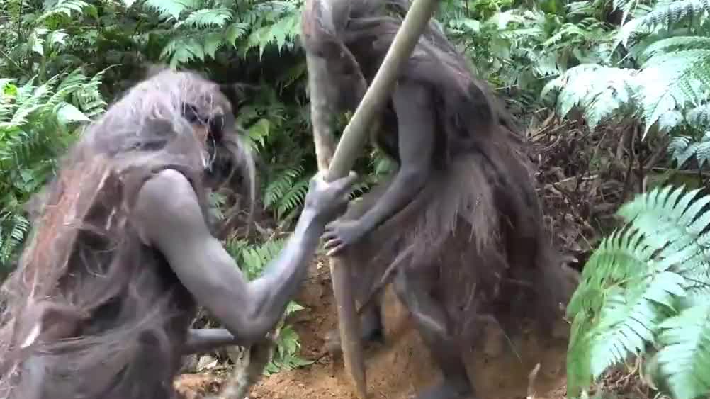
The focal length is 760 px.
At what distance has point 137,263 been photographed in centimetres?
196

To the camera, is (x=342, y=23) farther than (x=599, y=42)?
No

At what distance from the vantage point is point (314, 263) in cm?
389

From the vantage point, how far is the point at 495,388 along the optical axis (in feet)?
11.2

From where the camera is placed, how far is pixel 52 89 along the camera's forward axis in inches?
138

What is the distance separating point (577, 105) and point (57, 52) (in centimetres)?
271

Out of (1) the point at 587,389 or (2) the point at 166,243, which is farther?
(1) the point at 587,389

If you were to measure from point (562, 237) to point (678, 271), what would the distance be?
168cm

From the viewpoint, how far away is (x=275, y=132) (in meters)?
4.05

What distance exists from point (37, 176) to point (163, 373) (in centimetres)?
156

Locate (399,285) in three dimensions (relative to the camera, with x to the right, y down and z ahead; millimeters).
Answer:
(194, 374, 3270)

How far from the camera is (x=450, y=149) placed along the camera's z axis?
315 cm

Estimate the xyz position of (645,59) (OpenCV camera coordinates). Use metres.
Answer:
(0.96, -0.46, 2.52)

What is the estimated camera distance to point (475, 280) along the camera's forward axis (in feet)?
10.5

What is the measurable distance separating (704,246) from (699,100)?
396 millimetres

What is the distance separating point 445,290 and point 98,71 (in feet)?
7.42

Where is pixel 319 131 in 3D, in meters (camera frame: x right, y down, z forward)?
(-0.13, -0.26, 2.87)

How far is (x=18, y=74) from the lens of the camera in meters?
4.08

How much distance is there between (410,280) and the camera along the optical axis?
324 cm

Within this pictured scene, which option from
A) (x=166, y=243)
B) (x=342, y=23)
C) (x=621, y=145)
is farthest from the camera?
(x=621, y=145)

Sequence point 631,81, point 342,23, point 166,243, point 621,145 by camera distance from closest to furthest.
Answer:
point 166,243
point 631,81
point 342,23
point 621,145

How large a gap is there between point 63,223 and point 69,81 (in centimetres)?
178

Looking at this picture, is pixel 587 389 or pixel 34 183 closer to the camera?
pixel 587 389
